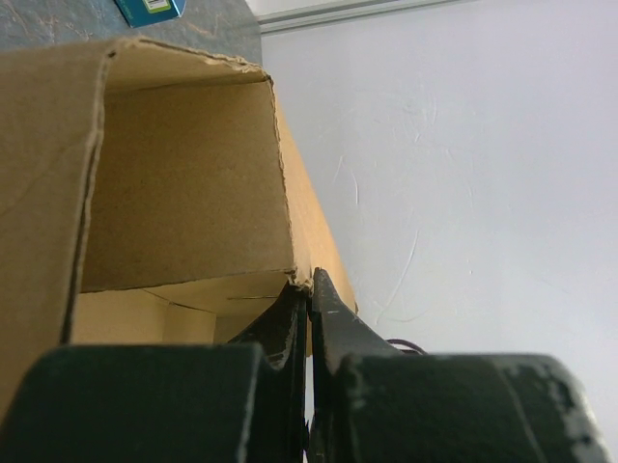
(1) left or right to line up w/ the blue carton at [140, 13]?
Solution: Left.
(2) how far forward along the tool axis is the blue carton relative to the finger tips
Solution: About 278 millimeters.
